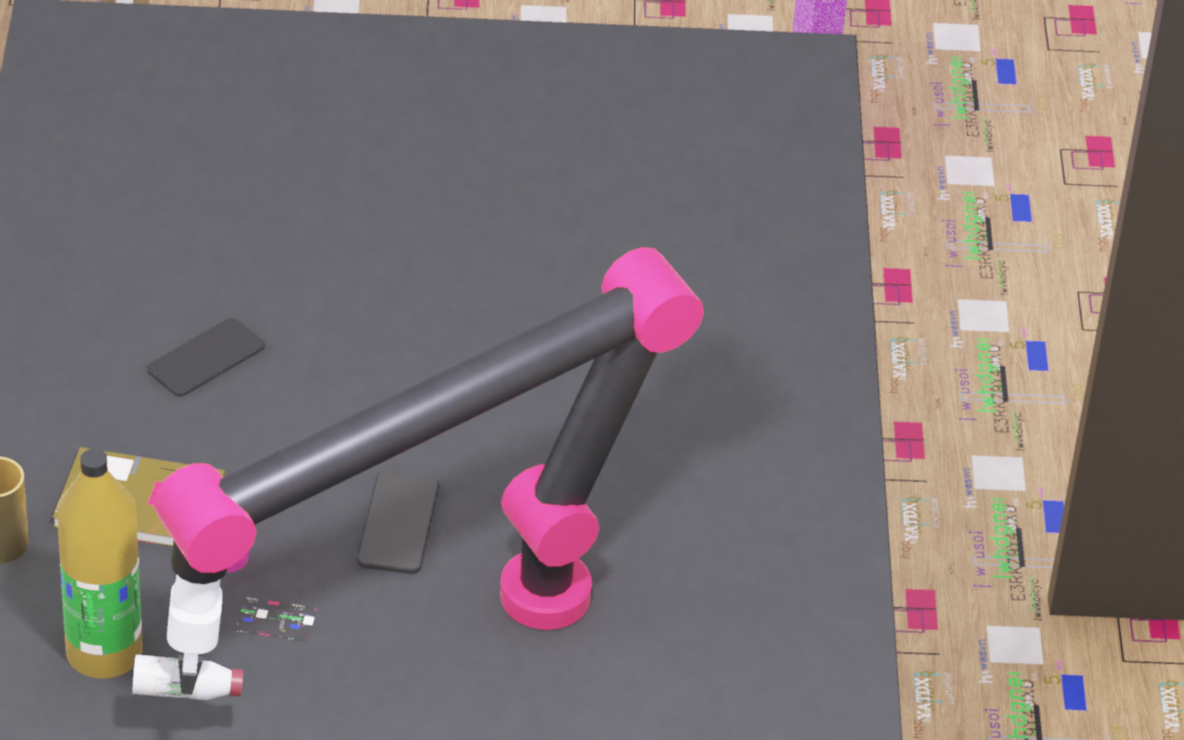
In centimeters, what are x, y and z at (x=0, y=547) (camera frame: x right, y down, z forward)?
(-69.5, 20.8, 459.9)

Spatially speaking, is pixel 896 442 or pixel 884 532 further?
pixel 896 442

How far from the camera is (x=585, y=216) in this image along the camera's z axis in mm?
5123

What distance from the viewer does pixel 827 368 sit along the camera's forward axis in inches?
194.21

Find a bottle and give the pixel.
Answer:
(168,682)

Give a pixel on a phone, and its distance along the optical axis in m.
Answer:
(205, 357), 4.881 m

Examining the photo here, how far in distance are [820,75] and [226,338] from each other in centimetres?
96.6

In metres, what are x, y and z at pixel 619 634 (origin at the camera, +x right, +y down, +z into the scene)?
(0.032, 0.309, 4.583)

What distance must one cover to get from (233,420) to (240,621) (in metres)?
0.338

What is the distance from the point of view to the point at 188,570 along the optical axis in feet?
13.892

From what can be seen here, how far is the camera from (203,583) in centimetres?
424.4

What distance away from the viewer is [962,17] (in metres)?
6.852

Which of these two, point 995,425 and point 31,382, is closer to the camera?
point 31,382

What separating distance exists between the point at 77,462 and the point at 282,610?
1.115 feet

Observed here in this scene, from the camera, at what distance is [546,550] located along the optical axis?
4.489 m

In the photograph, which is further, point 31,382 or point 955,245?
point 955,245

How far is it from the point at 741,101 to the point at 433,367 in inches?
26.78

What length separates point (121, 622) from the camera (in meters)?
4.442

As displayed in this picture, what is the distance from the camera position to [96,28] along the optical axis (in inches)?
211.09
